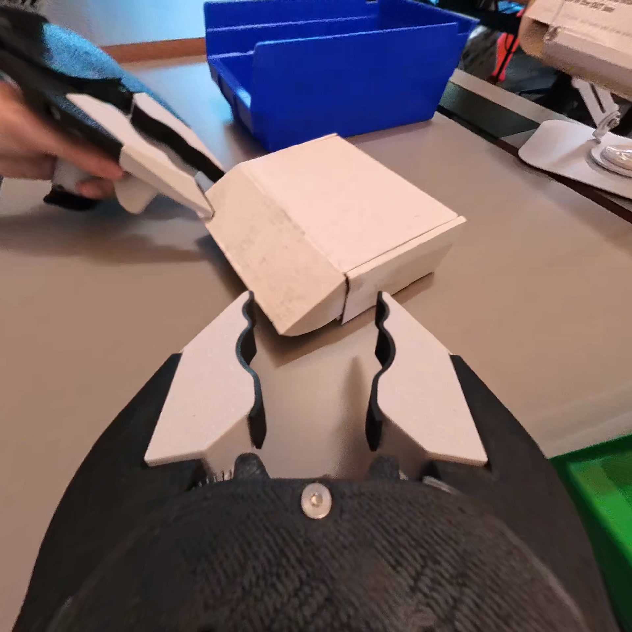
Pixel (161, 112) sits 0.218 m from the camera.
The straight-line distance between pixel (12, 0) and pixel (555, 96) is 0.882 m.
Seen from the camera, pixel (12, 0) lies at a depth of 0.165 m.
